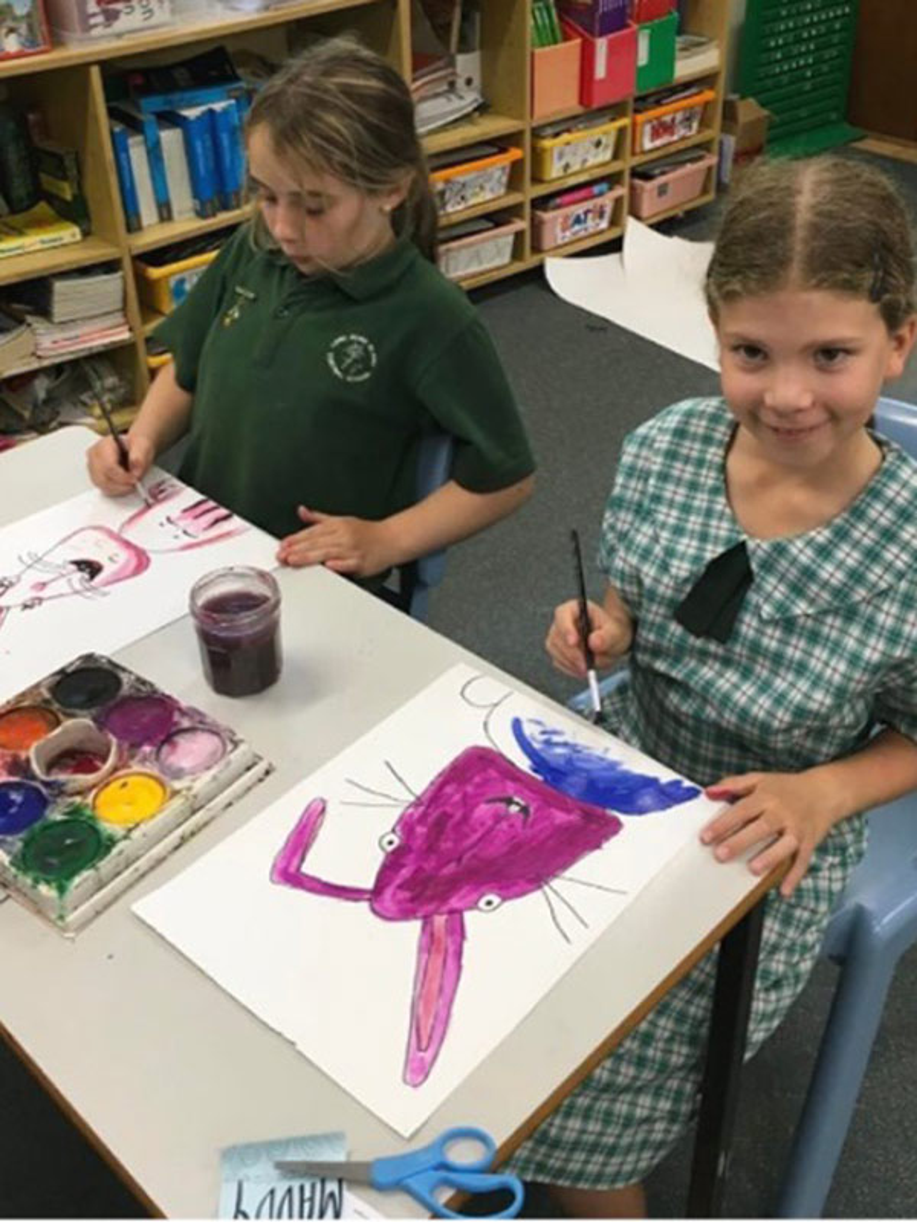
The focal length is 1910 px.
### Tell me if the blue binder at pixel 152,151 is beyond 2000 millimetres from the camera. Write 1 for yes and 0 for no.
1

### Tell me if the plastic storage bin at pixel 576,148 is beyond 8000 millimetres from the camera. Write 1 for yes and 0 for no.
0

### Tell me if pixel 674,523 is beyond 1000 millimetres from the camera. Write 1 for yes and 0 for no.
1

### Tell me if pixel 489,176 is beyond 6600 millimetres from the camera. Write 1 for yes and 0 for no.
0

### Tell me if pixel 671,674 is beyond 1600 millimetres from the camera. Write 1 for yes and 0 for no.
1

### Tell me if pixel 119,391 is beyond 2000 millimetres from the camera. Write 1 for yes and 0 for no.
1

